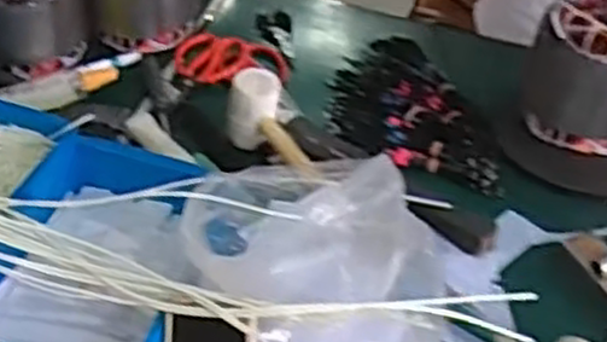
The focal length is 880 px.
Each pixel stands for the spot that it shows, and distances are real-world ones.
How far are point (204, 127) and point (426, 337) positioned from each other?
454mm

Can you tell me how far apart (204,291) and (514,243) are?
0.393m

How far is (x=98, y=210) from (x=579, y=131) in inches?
22.04

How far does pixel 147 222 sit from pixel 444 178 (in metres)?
0.352

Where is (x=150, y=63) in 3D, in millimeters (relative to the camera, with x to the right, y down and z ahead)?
(-206, -144, 1165)

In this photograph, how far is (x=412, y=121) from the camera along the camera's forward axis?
1123mm

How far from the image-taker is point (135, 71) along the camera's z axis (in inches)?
45.10

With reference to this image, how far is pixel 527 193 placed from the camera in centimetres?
108.7

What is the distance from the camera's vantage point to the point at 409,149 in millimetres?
1079

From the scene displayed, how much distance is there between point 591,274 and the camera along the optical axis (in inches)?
37.11

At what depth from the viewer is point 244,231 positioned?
0.832m

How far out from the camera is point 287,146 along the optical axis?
101.8 cm

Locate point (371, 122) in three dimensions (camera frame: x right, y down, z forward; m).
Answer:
(0.082, -0.061, 1.122)

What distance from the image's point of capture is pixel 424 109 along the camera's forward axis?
1136 millimetres

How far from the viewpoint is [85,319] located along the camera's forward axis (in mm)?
827

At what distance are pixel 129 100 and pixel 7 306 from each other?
34.2 centimetres

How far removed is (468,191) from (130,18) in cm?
50.1

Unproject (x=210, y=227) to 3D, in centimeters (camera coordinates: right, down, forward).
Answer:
(-8.8, 5.4, 82.9)
